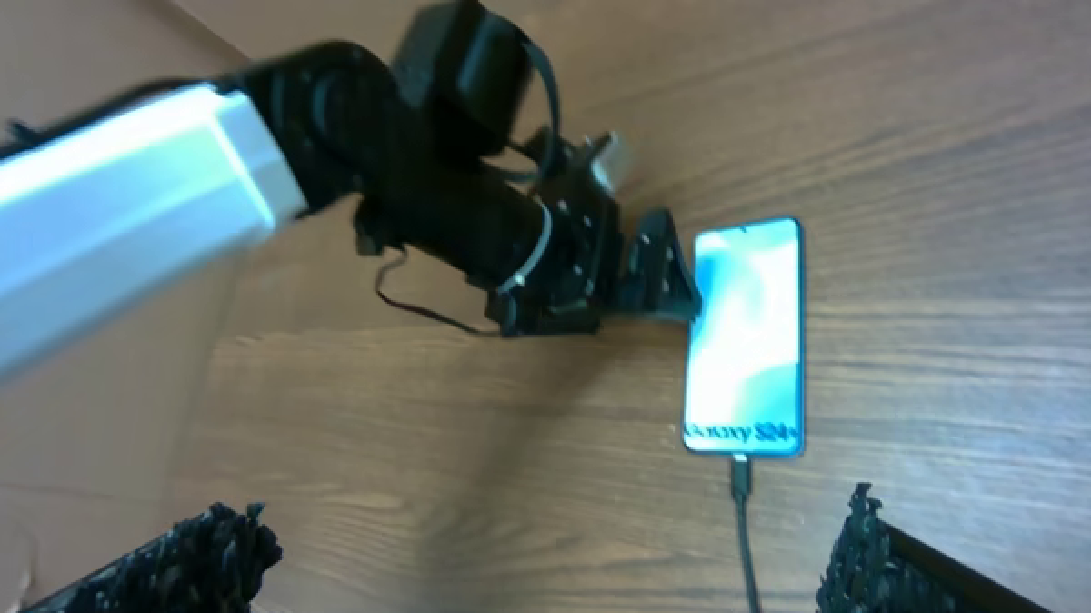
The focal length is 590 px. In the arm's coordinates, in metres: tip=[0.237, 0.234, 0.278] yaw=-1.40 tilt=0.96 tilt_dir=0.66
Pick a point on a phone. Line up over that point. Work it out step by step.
Phone: pixel (744, 364)
Going straight down, the gripper lands at: (844, 556)
Offset right in the picture ~ -0.041 m
Offset up in the picture ~ 0.116 m
Picture right, in the arm's axes = (cos(yaw), sin(yaw)) = (cos(-1.40), sin(-1.40)) = (0.170, -0.985)
Picture up, in the arm's axes = (-sin(yaw), cos(yaw)) = (0.985, 0.170)
Move = offset right * picture right + offset up * picture up = -0.041 * (0.170, -0.985) + 0.116 * (0.985, 0.170) = (0.107, 0.060) m
New position = tip + move = (0.237, 0.234) + (0.107, 0.060) = (0.344, 0.294) m
Distance to move = sqrt(0.107**2 + 0.060**2) = 0.123 m
Lined up already (within 0.02 m)? 0.123 >= 0.02, so no
